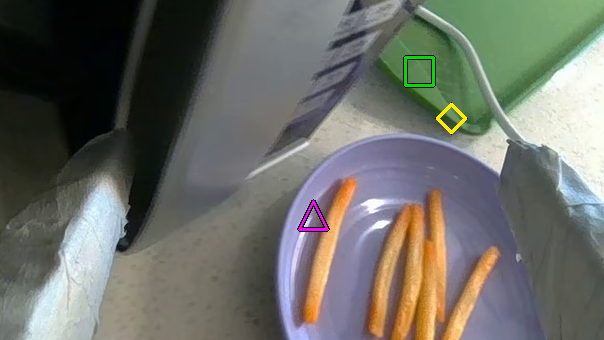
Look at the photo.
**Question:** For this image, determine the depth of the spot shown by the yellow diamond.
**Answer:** 35.2 centimetres

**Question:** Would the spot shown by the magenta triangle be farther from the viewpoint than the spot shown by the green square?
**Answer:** No

